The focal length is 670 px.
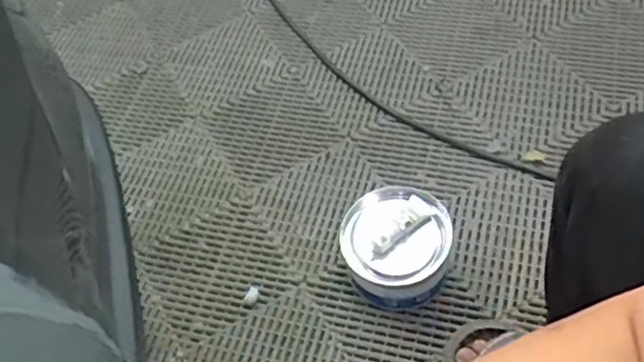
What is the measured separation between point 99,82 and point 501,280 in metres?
0.80

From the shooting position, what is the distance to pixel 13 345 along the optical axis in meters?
0.39

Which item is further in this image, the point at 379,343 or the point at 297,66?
the point at 297,66

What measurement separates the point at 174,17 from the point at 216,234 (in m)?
0.49

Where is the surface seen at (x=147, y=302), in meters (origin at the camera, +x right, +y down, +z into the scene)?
(-0.264, 0.184, 1.020)

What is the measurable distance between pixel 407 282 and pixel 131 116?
59.9 cm

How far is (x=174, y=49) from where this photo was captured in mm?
1278

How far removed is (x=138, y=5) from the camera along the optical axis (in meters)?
1.34

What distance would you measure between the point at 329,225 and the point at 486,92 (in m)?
0.36

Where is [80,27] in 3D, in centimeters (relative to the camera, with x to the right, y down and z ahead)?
(-47.3, -30.0, 132.0)

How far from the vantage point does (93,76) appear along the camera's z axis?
126.5cm

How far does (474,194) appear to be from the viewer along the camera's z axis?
1044 mm

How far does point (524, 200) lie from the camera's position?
40.60 inches

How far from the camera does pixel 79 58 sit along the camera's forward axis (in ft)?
4.21

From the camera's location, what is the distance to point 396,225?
0.92 m

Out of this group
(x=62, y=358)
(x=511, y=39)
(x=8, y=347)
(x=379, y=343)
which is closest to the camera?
(x=8, y=347)

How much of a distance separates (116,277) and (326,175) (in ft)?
1.77

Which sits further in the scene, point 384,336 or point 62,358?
point 384,336

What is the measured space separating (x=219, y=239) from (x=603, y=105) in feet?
2.13

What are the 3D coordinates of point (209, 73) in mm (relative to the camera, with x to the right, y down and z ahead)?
(-205, -198, 1235)

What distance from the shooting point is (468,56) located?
1.18 meters

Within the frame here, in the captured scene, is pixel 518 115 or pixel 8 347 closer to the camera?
pixel 8 347

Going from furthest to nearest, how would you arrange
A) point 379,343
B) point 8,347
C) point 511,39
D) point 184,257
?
point 511,39
point 184,257
point 379,343
point 8,347
